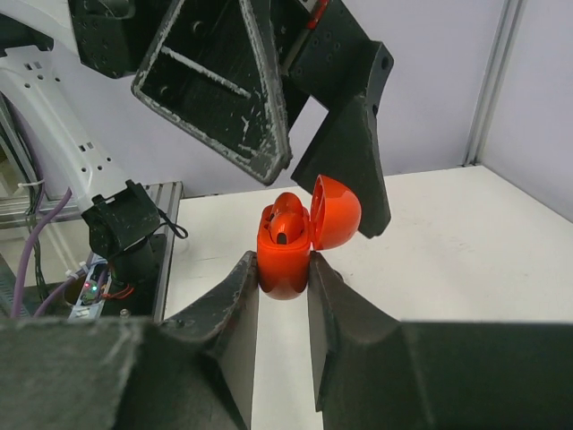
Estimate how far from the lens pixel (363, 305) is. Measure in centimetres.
About 8.8 cm.
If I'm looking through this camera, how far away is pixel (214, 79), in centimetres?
About 13.7 cm.
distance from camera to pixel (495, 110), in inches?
About 31.0 in.
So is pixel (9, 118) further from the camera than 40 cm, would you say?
Yep.
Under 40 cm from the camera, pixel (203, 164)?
Nope.
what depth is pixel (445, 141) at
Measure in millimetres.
About 859 mm.
